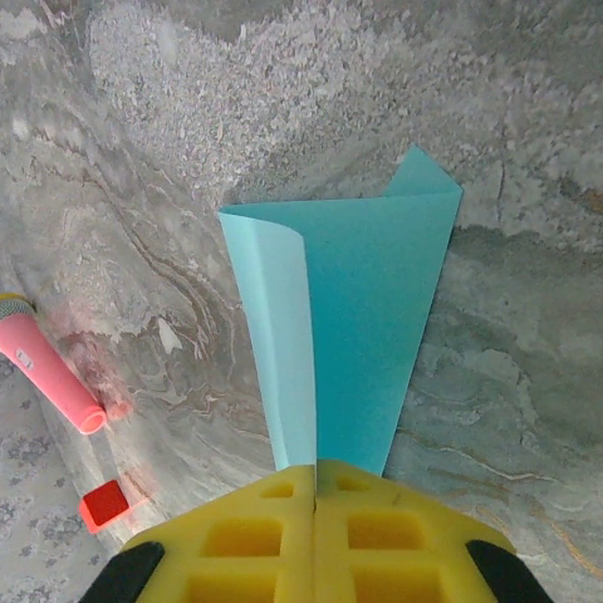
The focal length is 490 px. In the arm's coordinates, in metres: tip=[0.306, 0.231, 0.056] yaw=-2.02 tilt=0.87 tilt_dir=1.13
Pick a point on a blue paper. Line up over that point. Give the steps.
Blue paper: pixel (337, 277)
Going straight down, the gripper lands at: (442, 401)
Error right in the image ≈ -0.024 m
Error up in the image ≈ 0.027 m
Image right, in the arm's axes = (cos(yaw), sin(yaw)) = (cos(-2.02), sin(-2.02)) = (-0.434, -0.901)
Image up, in the arm's axes = (-sin(yaw), cos(yaw)) = (0.901, -0.434)
Move = error right × image right + error up × image up = -0.024 × (-0.434, -0.901) + 0.027 × (0.901, -0.434) = (0.035, 0.010) m
Target = tip + move = (0.306, 0.231) + (0.035, 0.010) = (0.341, 0.241) m
Distance to move = √(0.035² + 0.010²) = 0.036 m
Lined up to begin with (within 0.02 m)? 0.036 ≥ 0.02, so no
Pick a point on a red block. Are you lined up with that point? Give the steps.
Red block: pixel (102, 505)
Going straight down, the gripper lands at: (442, 401)
Error right in the image ≈ -0.298 m
Error up in the image ≈ -0.266 m
Image right, in the arm's axes = (cos(yaw), sin(yaw)) = (cos(-2.02), sin(-2.02)) = (-0.434, -0.901)
Image up, in the arm's axes = (-sin(yaw), cos(yaw)) = (0.901, -0.434)
Move = error right × image right + error up × image up = -0.298 × (-0.434, -0.901) + (-0.266) × (0.901, -0.434) = (-0.110, 0.384) m
Target = tip + move = (0.306, 0.231) + (-0.110, 0.384) = (0.196, 0.615) m
Distance to move = √((-0.110)² + 0.384²) = 0.399 m
Lined up (within 0.02 m)? 0.399 ≥ 0.02, so no
